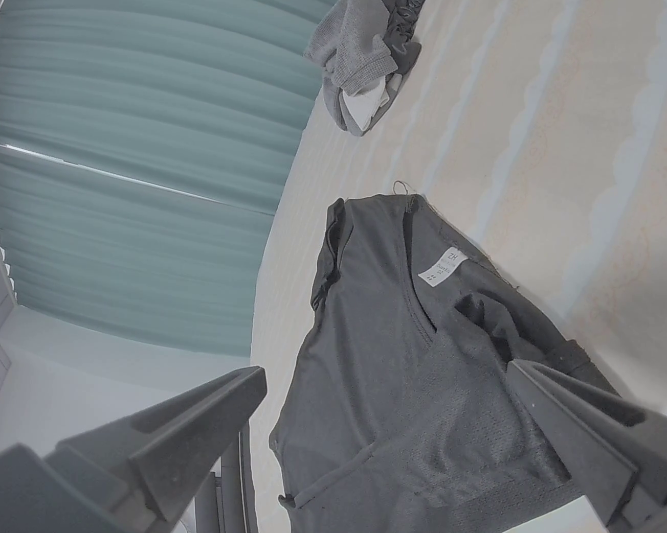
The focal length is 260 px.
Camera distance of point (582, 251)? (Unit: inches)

approximately 3.6 inches

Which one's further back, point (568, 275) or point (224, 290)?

point (224, 290)

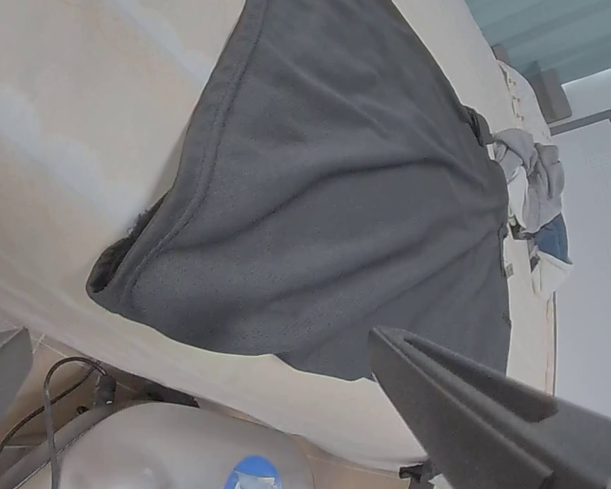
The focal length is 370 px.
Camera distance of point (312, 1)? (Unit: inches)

approximately 9.2 inches

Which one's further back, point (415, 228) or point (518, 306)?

point (518, 306)

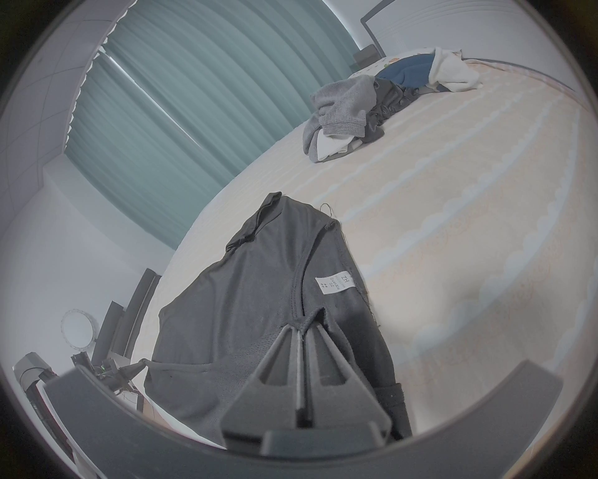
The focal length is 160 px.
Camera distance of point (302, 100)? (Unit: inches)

approximately 46.5 inches

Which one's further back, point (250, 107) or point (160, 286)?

point (250, 107)

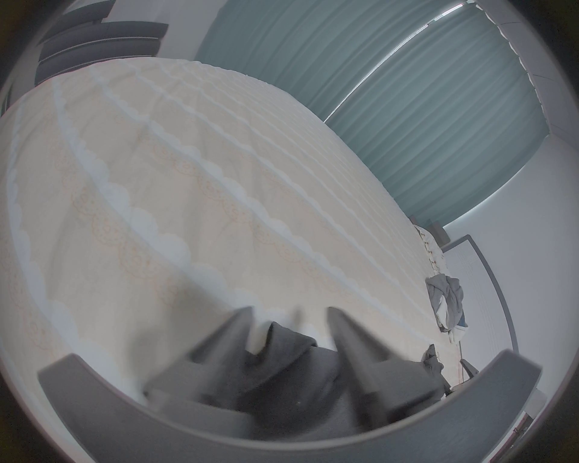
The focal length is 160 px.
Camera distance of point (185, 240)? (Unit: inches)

approximately 3.6 inches

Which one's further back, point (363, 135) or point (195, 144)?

point (363, 135)

